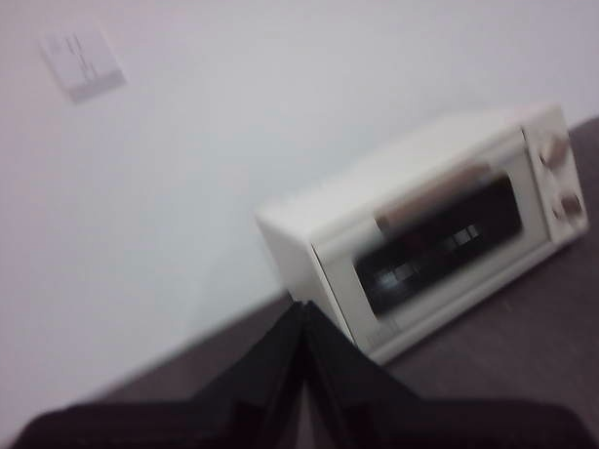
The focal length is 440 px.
Taking the spot at pixel (515, 392) as the reference, the spot at pixel (489, 308) is farther away by thirteen centimetres.
Taking depth into account, the spot at pixel (468, 359) and the spot at pixel (351, 381) are forty-seven centimetres apart.
From the viewpoint of this photo, the spot at pixel (351, 381) is eight centimetres away.
In camera coordinates, the spot at pixel (75, 354) has a depth of seventy-five centimetres.
Between the spot at pixel (75, 354) and the spot at pixel (455, 306), the distance is sixty-two centimetres.
distance from the spot at pixel (515, 392) to the spot at pixel (13, 41) is roughly seventy-nine centimetres
